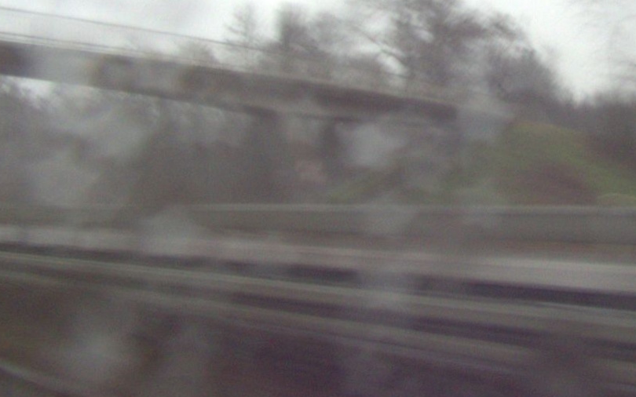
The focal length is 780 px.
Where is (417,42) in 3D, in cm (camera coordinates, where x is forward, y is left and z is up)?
(6364, -829, 1245)

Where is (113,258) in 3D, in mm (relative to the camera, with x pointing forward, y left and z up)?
(8992, 2178, -631)

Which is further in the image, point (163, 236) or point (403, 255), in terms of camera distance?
point (163, 236)

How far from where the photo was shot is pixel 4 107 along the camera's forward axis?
4643mm

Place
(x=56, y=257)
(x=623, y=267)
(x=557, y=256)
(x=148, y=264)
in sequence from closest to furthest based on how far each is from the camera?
(x=623, y=267) < (x=557, y=256) < (x=148, y=264) < (x=56, y=257)

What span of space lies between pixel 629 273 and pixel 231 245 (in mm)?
3673

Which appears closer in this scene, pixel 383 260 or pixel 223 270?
pixel 383 260

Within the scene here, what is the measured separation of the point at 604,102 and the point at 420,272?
128ft

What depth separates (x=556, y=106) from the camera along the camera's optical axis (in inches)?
154

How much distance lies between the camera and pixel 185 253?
745 centimetres

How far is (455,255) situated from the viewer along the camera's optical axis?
15.4 ft

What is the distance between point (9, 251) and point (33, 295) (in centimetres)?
130

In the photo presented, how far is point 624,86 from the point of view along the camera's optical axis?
1506 inches

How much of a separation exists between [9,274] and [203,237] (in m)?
3.29

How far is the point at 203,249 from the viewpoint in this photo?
258 inches

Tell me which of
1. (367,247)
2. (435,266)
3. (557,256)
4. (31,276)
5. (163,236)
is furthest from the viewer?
(31,276)

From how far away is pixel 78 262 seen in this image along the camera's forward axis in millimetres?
8197

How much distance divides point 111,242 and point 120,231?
49 cm

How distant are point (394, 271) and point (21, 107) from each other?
2683 mm

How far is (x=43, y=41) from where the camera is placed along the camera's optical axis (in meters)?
28.0

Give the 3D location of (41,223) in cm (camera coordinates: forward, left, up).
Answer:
(881, 287, -25)

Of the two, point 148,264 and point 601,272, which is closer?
point 601,272

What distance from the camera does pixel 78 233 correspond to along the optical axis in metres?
7.99
